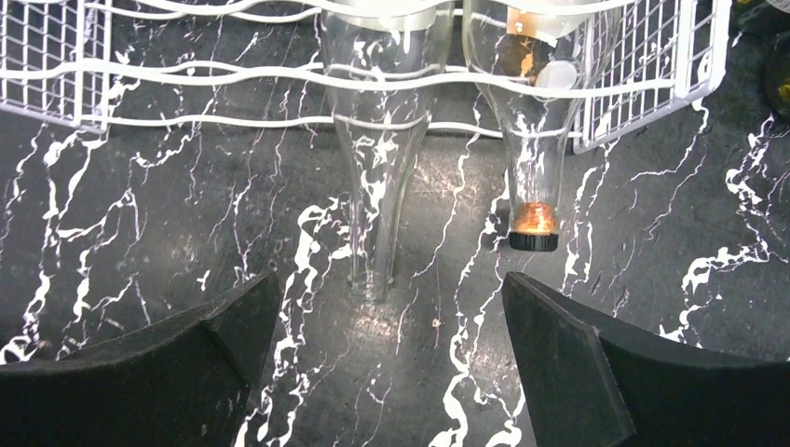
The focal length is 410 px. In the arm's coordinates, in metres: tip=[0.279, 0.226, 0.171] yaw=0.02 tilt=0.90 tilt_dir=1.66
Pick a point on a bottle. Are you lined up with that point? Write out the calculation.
Bottle: pixel (761, 23)
Where the gripper would land if lowered straight down: (408, 257)
Offset right in the image: about 0.244 m
Offset up in the image: about 0.160 m
Image right, in the arm's axes = (cos(yaw), sin(yaw)) = (cos(0.02), sin(0.02)) = (1.000, 0.020)
Image up, in the arm's axes = (-sin(yaw), cos(yaw)) = (-0.020, 1.000)
Move = offset right * image right + offset up * image up = 0.244 * (1.000, 0.020) + 0.160 * (-0.020, 1.000) = (0.241, 0.165) m
New position = tip + move = (0.279, 0.226) + (0.241, 0.165) = (0.520, 0.391) m
Length of the move = sqrt(0.241^2 + 0.165^2) = 0.292 m
Lined up (within 0.02 m)? 0.292 >= 0.02, so no
